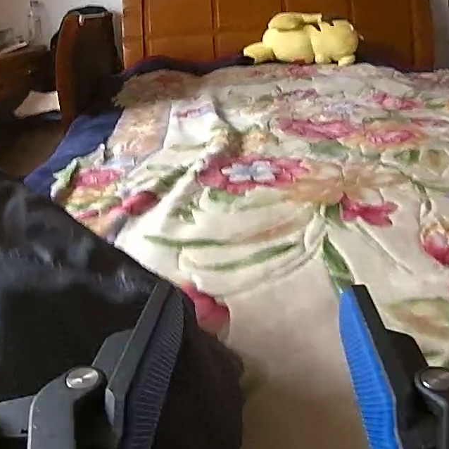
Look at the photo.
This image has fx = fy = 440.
Q1. To move the yellow plush toy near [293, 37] farther from the frame's centre, would a right or left pan of the camera help? Answer in JSON.
A1. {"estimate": "left"}

Q2. Which direction, left or right, would you tug the yellow plush toy to get it nearer the middle of the image? Answer in JSON.
A2. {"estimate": "left"}

